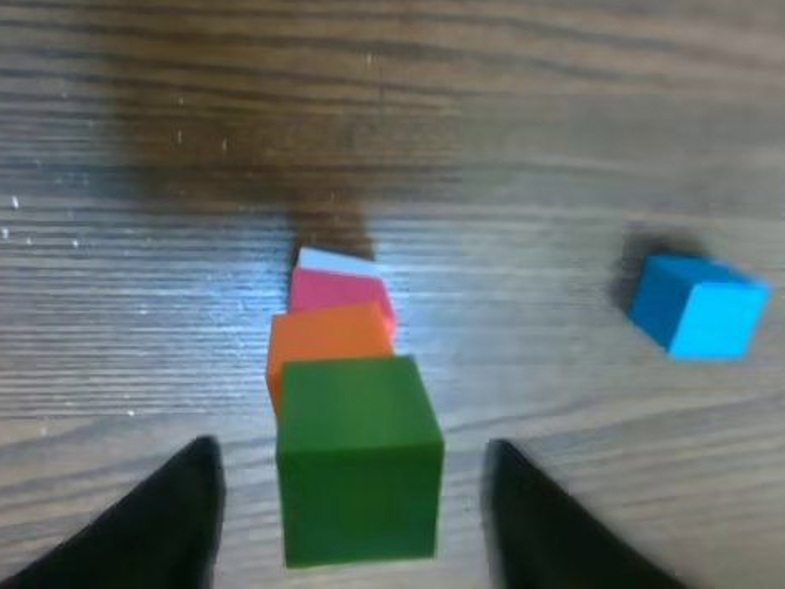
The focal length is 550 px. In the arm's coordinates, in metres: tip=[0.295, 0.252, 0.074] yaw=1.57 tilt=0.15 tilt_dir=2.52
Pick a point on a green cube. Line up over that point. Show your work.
Green cube: pixel (360, 465)
Going straight down, the gripper lands at: (354, 462)
Offset right in the picture ≈ 0.000 m
Offset up in the picture ≈ 0.009 m
Picture right, in the arm's axes = (cos(yaw), sin(yaw)) = (cos(1.57), sin(1.57)) = (0.001, 1.000)
Picture up, in the arm's axes = (-sin(yaw), cos(yaw)) = (-1.000, 0.001)
Move = offset right × picture right + offset up × picture up = 0.000 × (0.001, 1.000) + 0.009 × (-1.000, 0.001) = (-0.009, 0.000) m
Target = tip + move = (0.295, 0.252) + (-0.009, 0.000) = (0.286, 0.252) m
Distance to move = √((-0.009)² + 0.000²) = 0.009 m
Lined up before the move (within 0.02 m)? 0.009 < 0.02, so yes
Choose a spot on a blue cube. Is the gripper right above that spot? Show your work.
Blue cube: pixel (699, 306)
Going straight down, the gripper lands at: (354, 462)
Offset right in the picture ≈ 0.114 m
Offset up in the picture ≈ 0.001 m
Picture right, in the arm's axes = (cos(yaw), sin(yaw)) = (cos(1.57), sin(1.57)) = (0.001, 1.000)
Picture up, in the arm's axes = (-sin(yaw), cos(yaw)) = (-1.000, 0.001)
Move = offset right × picture right + offset up × picture up = 0.114 × (0.001, 1.000) + 0.001 × (-1.000, 0.001) = (-0.001, 0.114) m
Target = tip + move = (0.295, 0.252) + (-0.001, 0.114) = (0.294, 0.366) m
Distance to move = √((-0.001)² + 0.114²) = 0.114 m
Lined up (within 0.02 m)? 0.114 ≥ 0.02, so no
